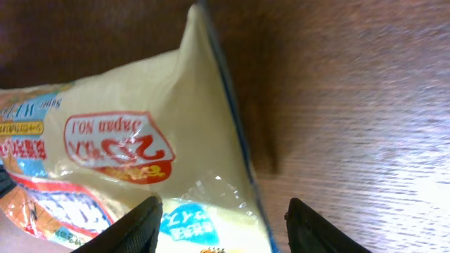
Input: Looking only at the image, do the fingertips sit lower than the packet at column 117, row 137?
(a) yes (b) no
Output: (a)
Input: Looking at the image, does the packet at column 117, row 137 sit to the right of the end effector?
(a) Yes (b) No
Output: (b)
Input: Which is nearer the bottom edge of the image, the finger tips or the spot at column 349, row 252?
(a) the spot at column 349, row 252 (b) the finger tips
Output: (a)
